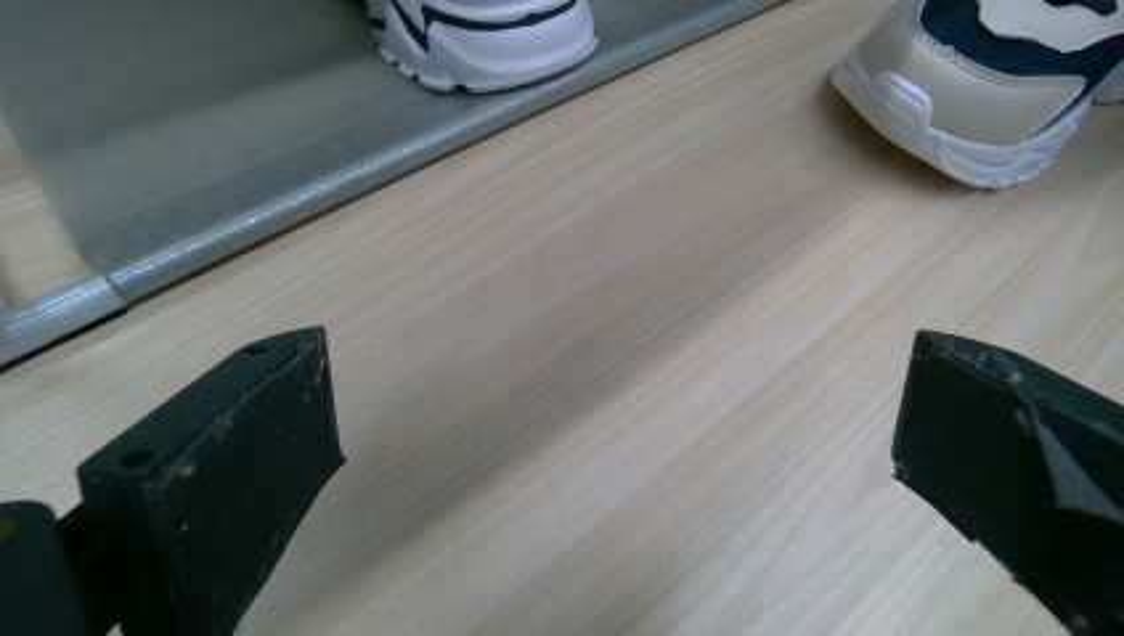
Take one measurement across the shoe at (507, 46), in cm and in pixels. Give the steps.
Real span ~ 8.6 cm
Edge pixels: (380, 46), (595, 46)
Span in the image = 595 - 380 = 215 px
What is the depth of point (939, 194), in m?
0.23
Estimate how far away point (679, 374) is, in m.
0.17
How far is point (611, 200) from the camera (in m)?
0.21
